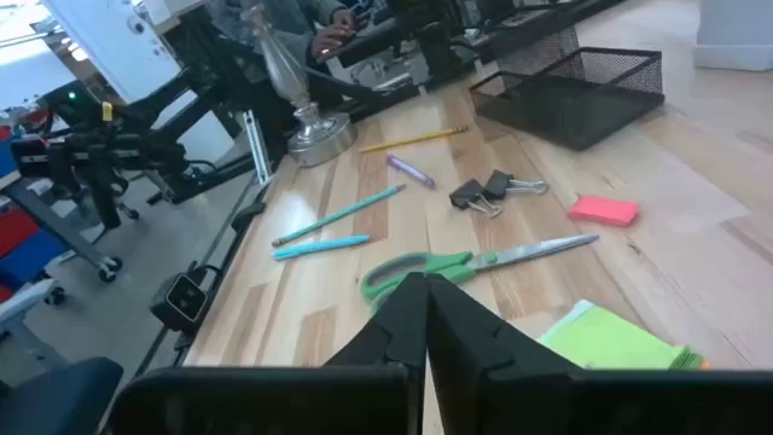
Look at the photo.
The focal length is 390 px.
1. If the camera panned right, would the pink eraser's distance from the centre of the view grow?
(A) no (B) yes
A
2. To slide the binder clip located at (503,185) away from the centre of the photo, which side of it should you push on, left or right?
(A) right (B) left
B
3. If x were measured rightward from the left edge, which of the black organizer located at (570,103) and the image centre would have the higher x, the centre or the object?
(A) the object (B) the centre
A
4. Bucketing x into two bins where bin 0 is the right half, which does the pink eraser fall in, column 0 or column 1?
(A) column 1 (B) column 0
B
